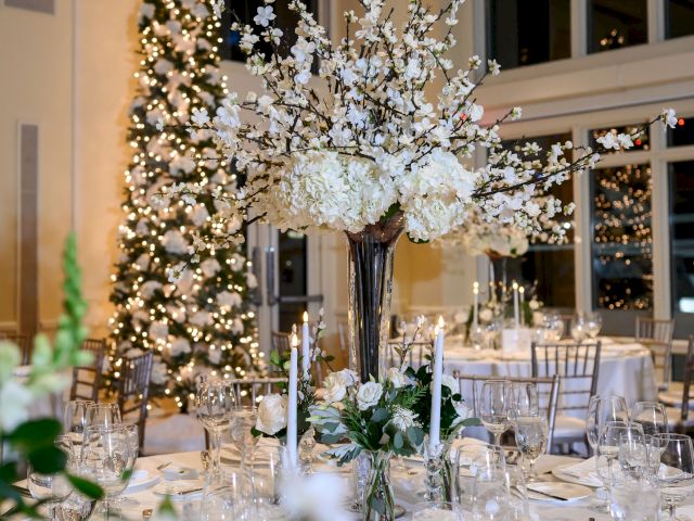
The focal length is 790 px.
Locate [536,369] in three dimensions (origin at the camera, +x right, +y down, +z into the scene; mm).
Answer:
(1122, 646, 4688)

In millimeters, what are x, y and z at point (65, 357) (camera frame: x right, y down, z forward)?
(-154, 53, 432)

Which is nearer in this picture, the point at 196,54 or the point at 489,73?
the point at 489,73

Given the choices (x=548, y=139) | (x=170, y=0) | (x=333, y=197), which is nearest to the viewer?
(x=333, y=197)

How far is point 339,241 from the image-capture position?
8.98 m

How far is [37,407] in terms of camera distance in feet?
13.1

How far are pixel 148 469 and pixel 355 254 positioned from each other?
0.86m

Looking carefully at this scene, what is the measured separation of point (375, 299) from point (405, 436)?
0.51m

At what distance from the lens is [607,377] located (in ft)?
16.5

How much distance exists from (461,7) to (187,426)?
5.06 meters

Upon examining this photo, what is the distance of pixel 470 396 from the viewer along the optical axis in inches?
172

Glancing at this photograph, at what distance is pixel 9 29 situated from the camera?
22.4 feet

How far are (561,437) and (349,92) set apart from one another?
3135 mm

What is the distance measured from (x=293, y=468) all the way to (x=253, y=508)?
0.11 meters

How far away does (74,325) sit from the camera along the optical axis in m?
0.43

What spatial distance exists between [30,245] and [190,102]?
1889 millimetres

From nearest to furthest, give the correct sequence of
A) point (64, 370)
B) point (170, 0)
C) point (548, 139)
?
point (64, 370) → point (170, 0) → point (548, 139)

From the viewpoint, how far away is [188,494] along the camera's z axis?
6.37 feet

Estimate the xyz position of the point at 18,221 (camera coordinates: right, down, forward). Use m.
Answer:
(-2.83, -0.33, 6.82)

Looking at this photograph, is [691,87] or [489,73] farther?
[691,87]

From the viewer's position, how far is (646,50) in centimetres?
706

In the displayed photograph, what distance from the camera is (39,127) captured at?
6973mm

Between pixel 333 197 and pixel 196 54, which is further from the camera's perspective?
pixel 196 54
